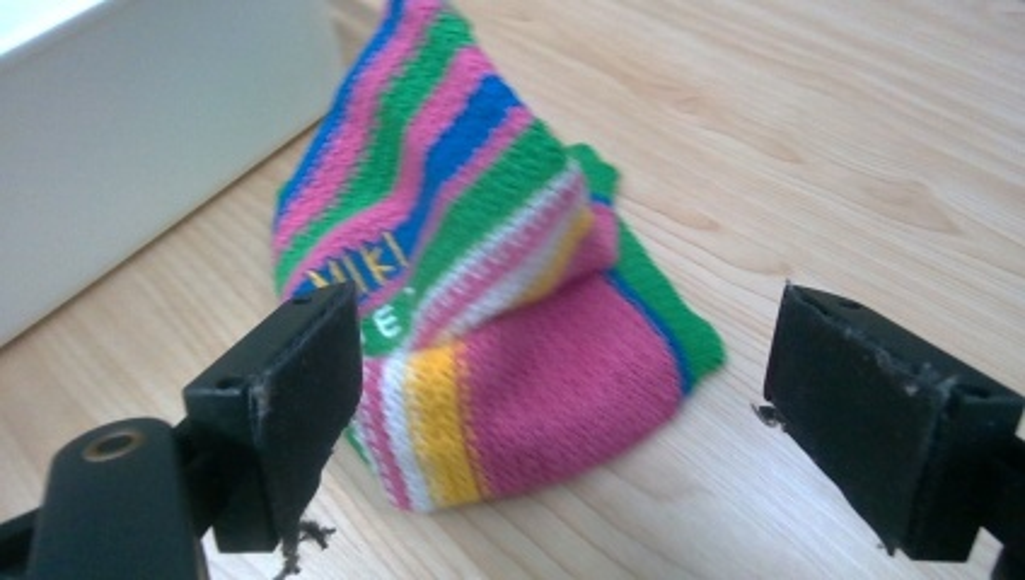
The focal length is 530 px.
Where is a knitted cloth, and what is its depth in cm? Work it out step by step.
Location: (540, 349)
Endpoints: (344, 82), (583, 468)
Size in the image = √((583 − 344)² + (468 − 82)²) = 454 px
Real size ≈ 14.9 cm
Distance from the camera = focal length × real size / size in the image = 530 × 14.9 / 454 = 17.4 cm
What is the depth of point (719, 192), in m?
0.234
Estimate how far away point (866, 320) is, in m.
0.077
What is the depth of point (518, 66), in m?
0.277
